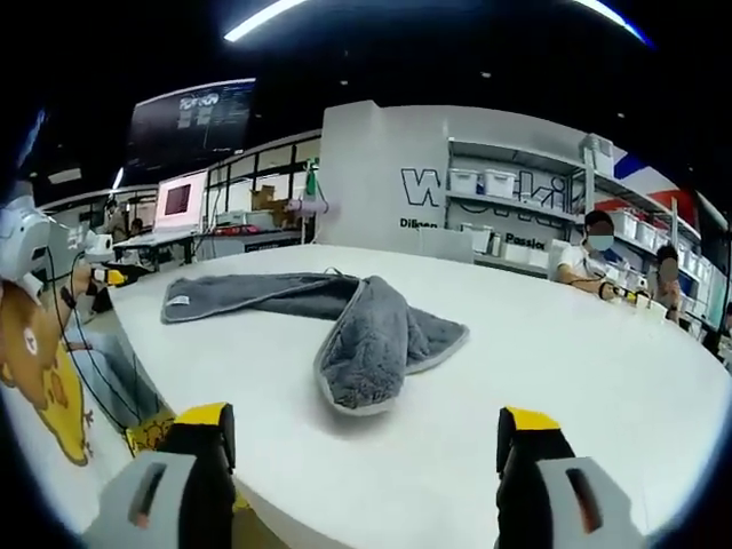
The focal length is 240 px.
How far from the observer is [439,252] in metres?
1.63

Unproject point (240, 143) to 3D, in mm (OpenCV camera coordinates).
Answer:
(-479, -573, 684)

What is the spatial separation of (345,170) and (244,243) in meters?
1.57

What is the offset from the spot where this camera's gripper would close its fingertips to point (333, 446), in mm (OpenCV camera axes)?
(-38, 62, 32)

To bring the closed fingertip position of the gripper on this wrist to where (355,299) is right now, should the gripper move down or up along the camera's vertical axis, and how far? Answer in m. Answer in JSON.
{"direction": "up", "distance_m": 0.050}

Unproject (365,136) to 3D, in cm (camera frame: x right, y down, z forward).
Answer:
(-3.0, -202.1, 259.6)

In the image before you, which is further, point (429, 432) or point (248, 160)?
point (248, 160)

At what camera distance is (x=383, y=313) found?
0.28 metres

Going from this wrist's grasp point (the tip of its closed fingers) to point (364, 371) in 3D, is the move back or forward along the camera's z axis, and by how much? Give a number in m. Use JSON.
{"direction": "forward", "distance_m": 0.069}

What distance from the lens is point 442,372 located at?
0.27 m

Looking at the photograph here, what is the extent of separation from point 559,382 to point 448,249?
151.6cm

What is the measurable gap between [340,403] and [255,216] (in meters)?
3.16

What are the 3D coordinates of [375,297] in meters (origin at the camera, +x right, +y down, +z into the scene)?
(0.010, 0.004, 0.315)

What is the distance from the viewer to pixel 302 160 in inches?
145.25

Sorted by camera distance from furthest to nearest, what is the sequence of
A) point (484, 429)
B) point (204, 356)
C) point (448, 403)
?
point (204, 356), point (448, 403), point (484, 429)

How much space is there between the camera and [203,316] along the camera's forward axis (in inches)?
13.41

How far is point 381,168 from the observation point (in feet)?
8.89

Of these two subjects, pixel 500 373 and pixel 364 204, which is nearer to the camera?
pixel 500 373

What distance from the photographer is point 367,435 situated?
17.4 centimetres

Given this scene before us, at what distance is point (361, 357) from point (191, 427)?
0.517 feet

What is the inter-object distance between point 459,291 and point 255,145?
5.04m

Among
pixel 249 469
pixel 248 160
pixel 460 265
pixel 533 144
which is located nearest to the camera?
pixel 249 469

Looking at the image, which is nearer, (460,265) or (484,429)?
(484,429)

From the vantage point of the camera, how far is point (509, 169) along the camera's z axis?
2.15 m

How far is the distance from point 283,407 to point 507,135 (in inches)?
127.58

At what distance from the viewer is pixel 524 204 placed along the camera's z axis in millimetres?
1695

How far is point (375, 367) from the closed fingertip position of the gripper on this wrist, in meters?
0.07
